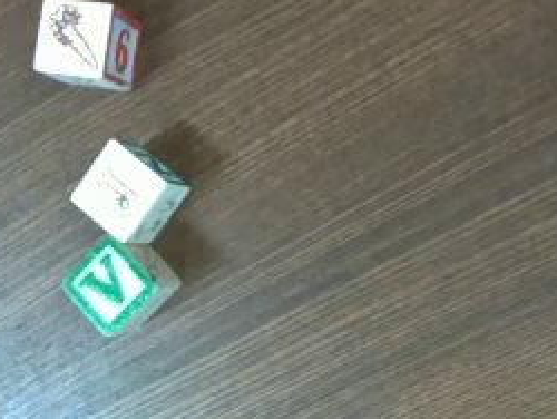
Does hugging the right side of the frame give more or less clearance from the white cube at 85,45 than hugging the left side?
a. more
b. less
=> a
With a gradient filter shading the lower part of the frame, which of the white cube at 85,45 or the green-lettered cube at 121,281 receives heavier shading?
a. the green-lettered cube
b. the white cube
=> a
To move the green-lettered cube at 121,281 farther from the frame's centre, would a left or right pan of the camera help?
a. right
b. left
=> a
